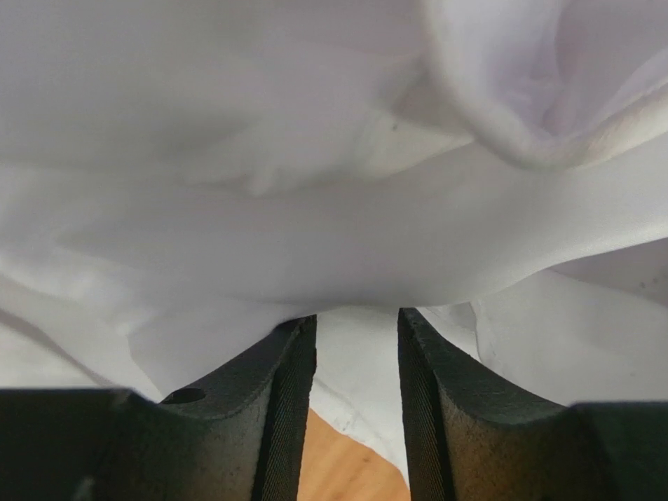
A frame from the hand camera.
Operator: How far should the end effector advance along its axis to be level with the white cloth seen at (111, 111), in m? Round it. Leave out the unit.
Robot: 0.02
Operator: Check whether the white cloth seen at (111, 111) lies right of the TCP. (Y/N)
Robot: N
